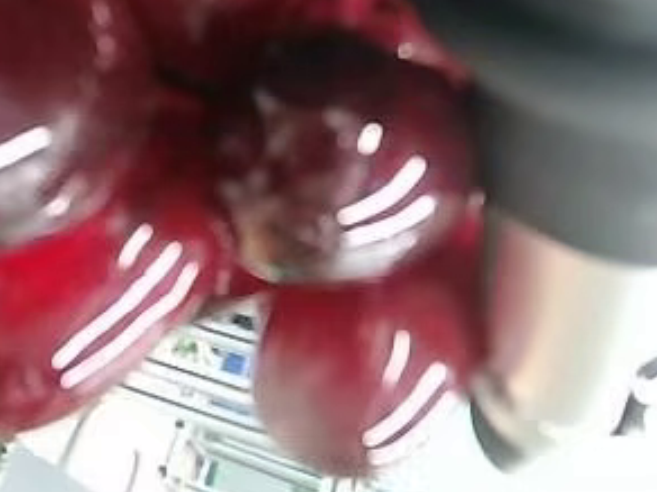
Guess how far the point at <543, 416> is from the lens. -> Around 8.7 cm
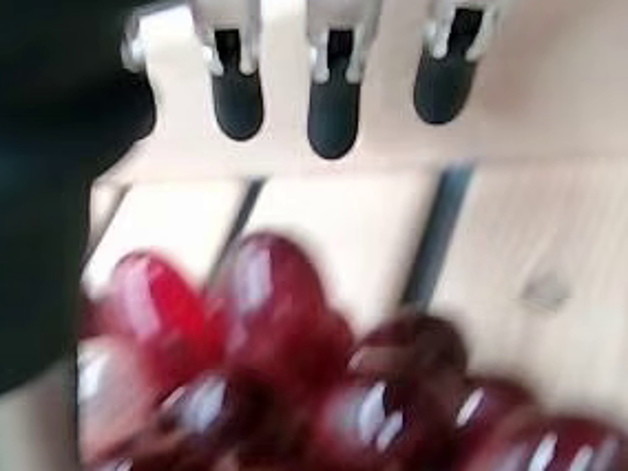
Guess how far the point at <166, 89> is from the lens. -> Around 22.6 cm
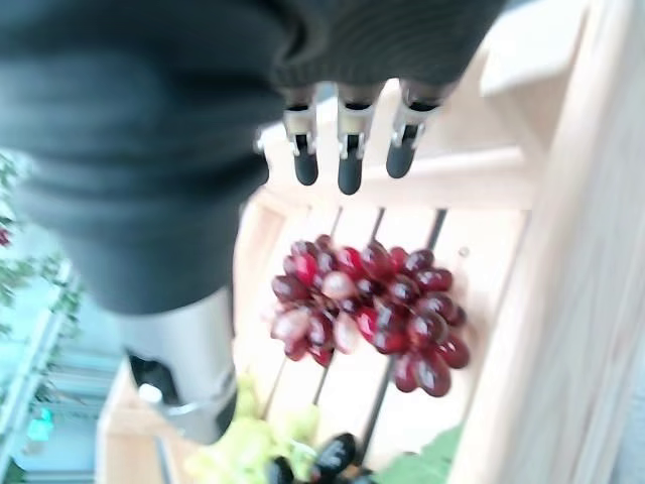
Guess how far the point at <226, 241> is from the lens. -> Around 7.0 cm
